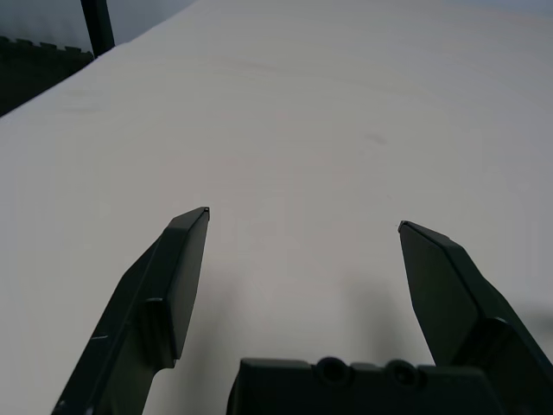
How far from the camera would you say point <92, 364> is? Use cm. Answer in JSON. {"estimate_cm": 6.4}
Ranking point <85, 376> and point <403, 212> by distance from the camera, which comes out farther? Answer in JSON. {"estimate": "point <403, 212>"}
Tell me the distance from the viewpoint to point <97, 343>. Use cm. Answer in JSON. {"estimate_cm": 6.8}
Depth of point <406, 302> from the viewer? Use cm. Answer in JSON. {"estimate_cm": 17.3}
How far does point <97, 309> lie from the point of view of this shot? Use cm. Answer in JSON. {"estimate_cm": 15.8}
